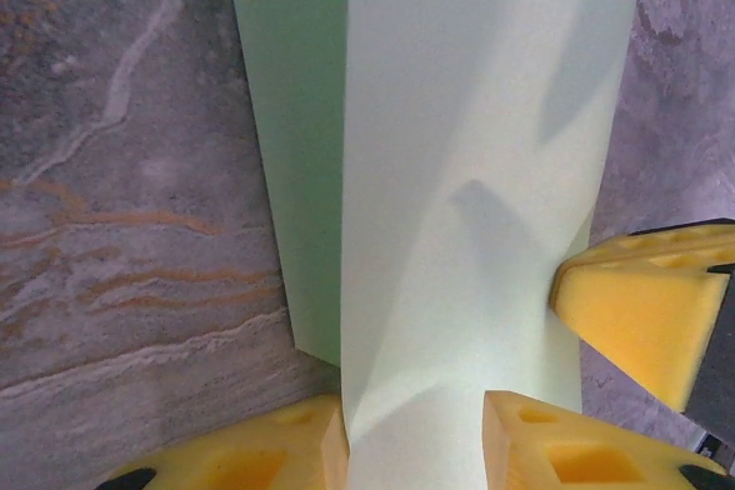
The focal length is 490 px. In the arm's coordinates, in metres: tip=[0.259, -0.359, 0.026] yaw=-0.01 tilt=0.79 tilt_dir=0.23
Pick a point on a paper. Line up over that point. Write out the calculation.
Paper: pixel (475, 184)
Where the gripper would land: (380, 398)
Gap right in the image: about 0.027 m
Gap up in the image: about 0.040 m
Image right, in the arm's axes = (cos(yaw), sin(yaw)) = (cos(-0.01), sin(-0.01)) = (1.000, -0.010)
Image up, in the arm's axes = (-sin(yaw), cos(yaw)) = (0.010, 1.000)
Move = gap right * image right + gap up * image up = 0.027 * (1.000, -0.010) + 0.040 * (0.010, 1.000) = (0.027, 0.040) m
Target = tip + move = (0.259, -0.359) + (0.027, 0.040) = (0.286, -0.319) m
Distance to move = sqrt(0.027^2 + 0.040^2) = 0.048 m
Lined up before the move (within 0.02 m)? 0.048 >= 0.02, so no
